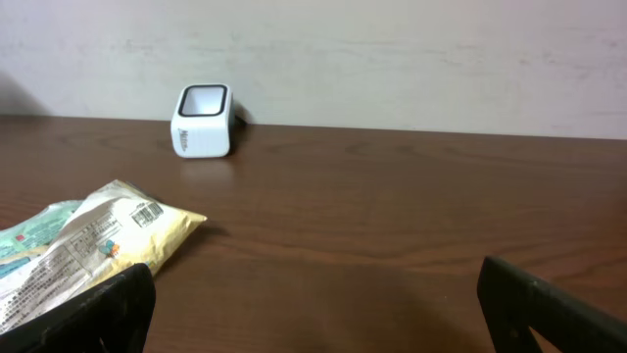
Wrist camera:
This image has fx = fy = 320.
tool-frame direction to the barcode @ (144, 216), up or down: Down
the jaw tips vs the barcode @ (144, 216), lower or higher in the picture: Lower
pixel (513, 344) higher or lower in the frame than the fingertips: Lower
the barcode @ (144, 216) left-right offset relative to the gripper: Left 6.4 inches
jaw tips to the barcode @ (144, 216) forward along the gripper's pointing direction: 7.5 inches
